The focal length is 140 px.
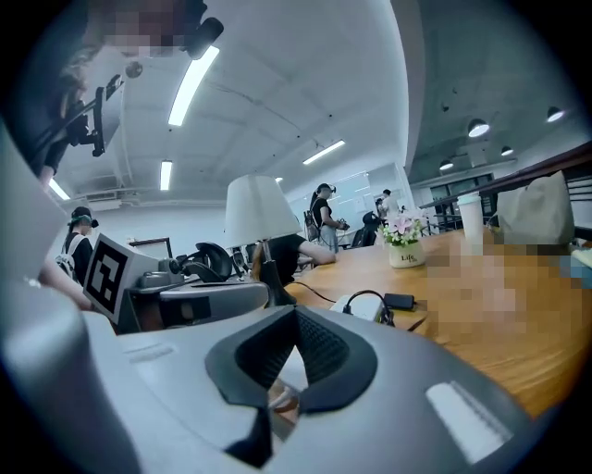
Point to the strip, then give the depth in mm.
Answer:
(356, 305), 239 mm

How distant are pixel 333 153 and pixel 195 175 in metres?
4.615

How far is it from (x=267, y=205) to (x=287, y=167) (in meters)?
5.264

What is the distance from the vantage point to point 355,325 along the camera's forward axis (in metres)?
0.070

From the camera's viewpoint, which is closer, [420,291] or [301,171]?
[420,291]

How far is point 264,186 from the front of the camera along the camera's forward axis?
1.050ft

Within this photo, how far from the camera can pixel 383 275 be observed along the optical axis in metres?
0.396

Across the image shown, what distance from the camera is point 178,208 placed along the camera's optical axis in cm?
364.4

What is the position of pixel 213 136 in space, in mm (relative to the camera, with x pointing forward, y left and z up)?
(2619, 1968, 2403)

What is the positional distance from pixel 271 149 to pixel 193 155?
7.274 ft

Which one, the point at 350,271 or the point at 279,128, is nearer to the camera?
the point at 350,271

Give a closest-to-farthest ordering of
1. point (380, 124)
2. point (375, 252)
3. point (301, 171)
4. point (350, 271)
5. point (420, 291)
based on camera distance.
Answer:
point (420, 291) → point (350, 271) → point (375, 252) → point (380, 124) → point (301, 171)

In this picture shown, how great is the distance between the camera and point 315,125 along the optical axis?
309.1cm

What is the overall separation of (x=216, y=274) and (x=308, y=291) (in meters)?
0.295

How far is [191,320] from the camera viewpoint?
0.093 m

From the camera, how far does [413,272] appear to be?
13.29 inches

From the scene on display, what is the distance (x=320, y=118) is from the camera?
284.5 cm

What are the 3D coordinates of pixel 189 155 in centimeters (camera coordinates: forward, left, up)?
(285.0, 282.2, 217.7)
